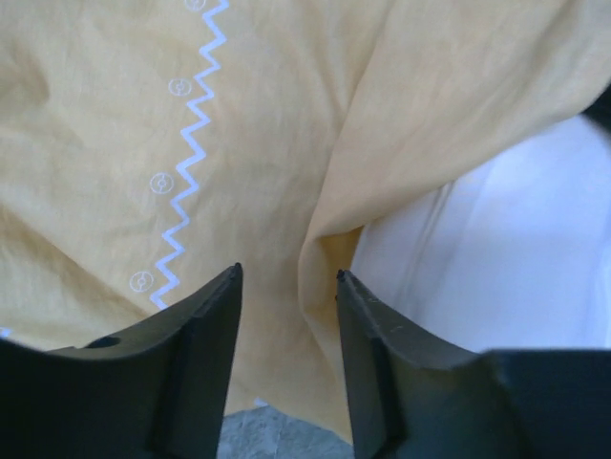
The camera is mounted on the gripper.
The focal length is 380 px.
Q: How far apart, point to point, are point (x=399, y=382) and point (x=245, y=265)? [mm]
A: 164 mm.
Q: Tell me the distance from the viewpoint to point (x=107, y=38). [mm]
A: 186 mm.
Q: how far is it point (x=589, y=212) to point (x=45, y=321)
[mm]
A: 251 mm.
